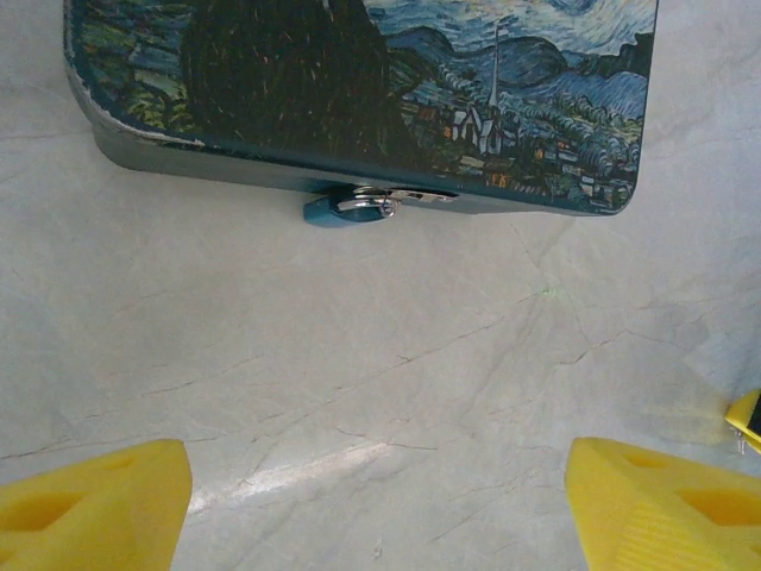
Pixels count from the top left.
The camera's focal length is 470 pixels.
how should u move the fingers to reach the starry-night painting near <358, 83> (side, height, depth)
left: 0.004 m, up: 0.067 m, forward: 0.051 m
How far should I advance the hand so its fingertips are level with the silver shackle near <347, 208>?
0.087 m
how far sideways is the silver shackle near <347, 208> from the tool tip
left: 0.009 m
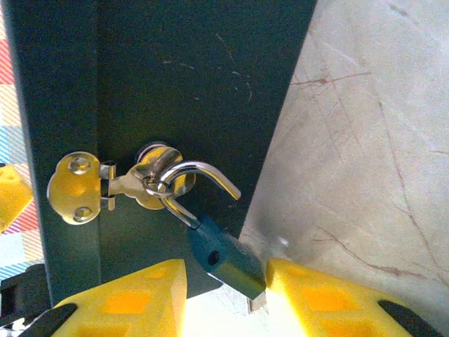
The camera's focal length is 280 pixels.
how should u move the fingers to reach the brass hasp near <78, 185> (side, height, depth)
left: 0.038 m, up: 0.038 m, back: 0.008 m
